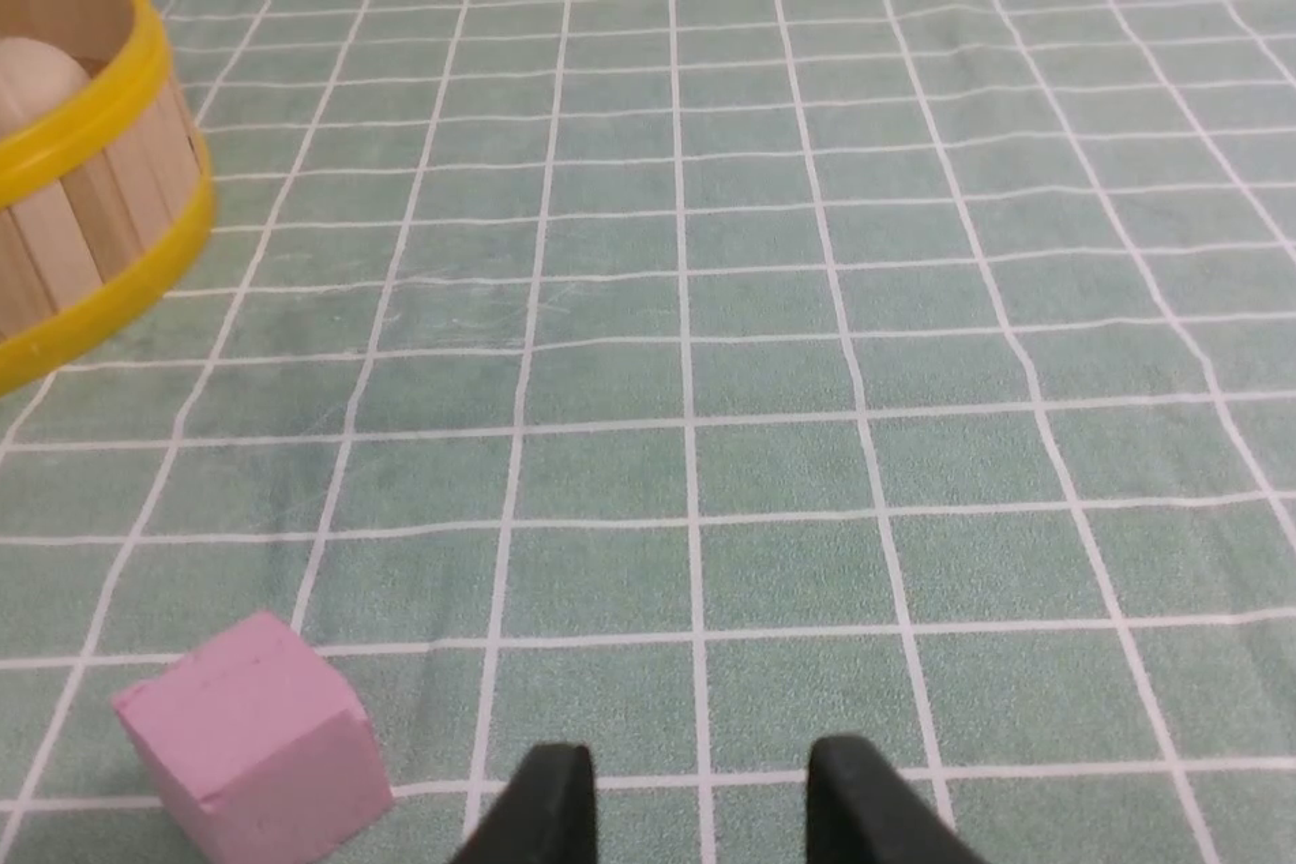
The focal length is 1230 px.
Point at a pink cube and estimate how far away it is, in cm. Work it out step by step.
Location: (247, 727)
Edge pixels: (199, 647), (323, 856)
Span in the image = sqrt((323 - 199)**2 + (856 - 647)**2) = 243 px
Physical span ~ 4.9 cm
Depth = focal length * physical span / span in the image = 1230 * 4.9 / 243 = 24.8 cm
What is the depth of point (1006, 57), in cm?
53.0
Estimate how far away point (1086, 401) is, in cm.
35.9
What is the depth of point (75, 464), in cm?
35.8
